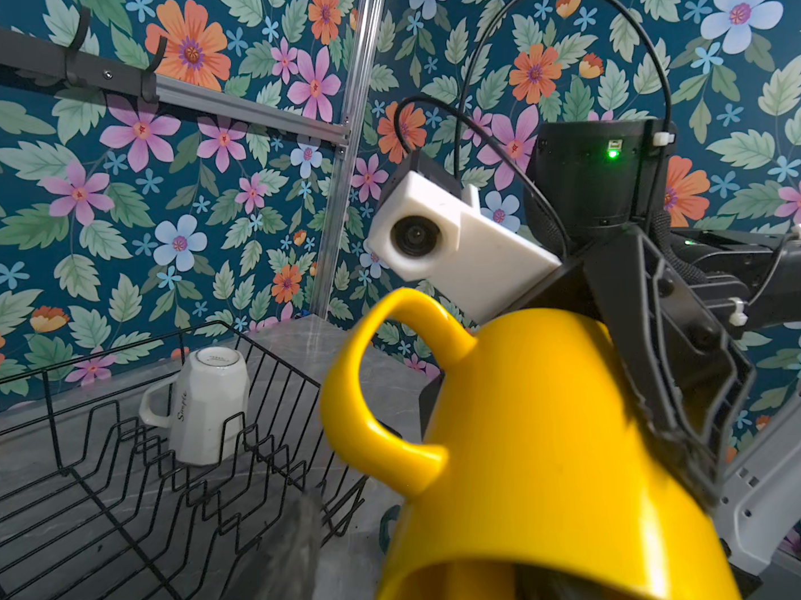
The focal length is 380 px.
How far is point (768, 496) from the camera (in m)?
0.343
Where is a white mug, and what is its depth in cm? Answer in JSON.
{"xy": [213, 378], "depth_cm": 41.7}
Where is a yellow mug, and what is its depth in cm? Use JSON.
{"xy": [534, 480], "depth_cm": 8.3}
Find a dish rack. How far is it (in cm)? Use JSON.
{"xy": [58, 527], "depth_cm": 37.0}
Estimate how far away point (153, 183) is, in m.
0.559
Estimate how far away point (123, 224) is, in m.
0.544
